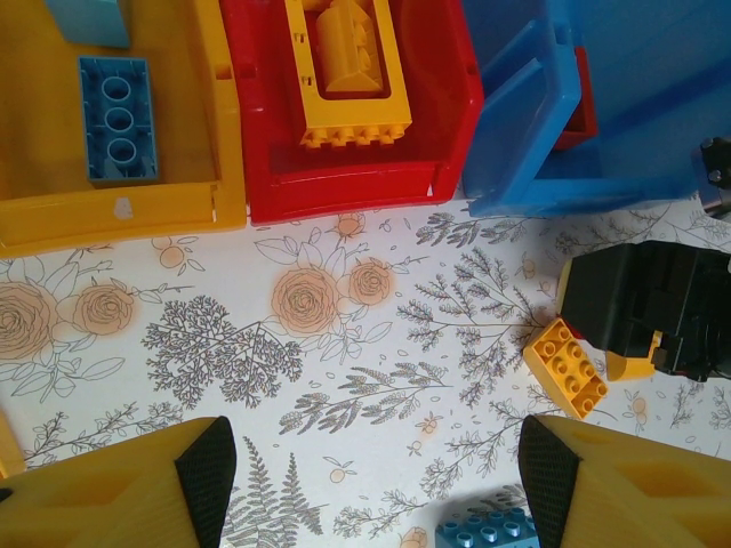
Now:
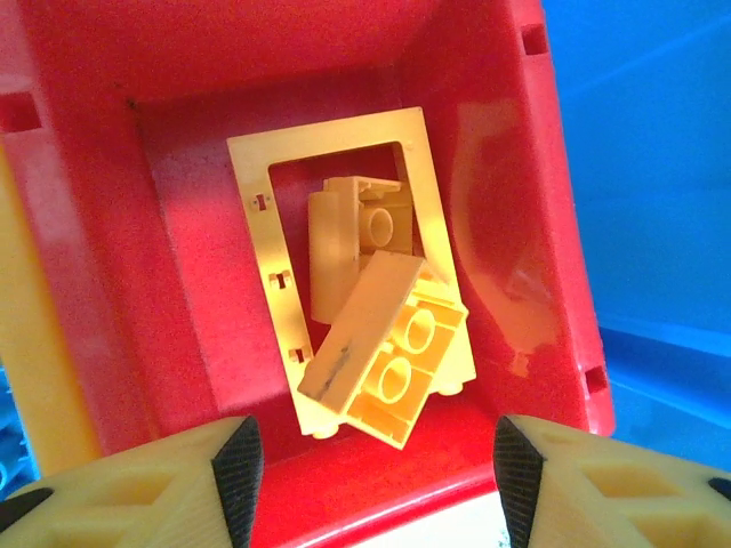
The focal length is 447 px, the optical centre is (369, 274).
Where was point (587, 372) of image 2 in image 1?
[466, 65]
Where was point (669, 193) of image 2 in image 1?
out of view
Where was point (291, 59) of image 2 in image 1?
out of view
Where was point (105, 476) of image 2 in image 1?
on the gripper
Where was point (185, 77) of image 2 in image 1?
out of view
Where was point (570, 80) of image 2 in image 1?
out of view
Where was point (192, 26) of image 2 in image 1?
out of view
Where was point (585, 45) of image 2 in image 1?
out of view
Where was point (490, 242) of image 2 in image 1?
[419, 29]
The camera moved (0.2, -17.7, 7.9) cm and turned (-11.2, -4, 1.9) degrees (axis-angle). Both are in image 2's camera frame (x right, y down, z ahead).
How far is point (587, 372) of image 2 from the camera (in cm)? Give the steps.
In image 1: (466, 65)
Lens distortion: small
Without the rotation = (466, 65) rotated by (11.2, 4, -1.9) degrees = (504, -64)
Shift in y = -64 − 372 = -436 px
Pixels from centre = -64 − 274 = -338 px
Depth = (focal length × move down − pixels from centre × move ahead) ÷ shift = (447 × (-17.7) − (-338) × 7.9) ÷ (-436) = (-7911.9 − (-2670.2)) ÷ (-436) = -5241.7 ÷ (-436) = 12.0 cm
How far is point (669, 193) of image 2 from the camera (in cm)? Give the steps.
In image 1: out of view, so can't triangulate
Depth ≈ 11.7 cm
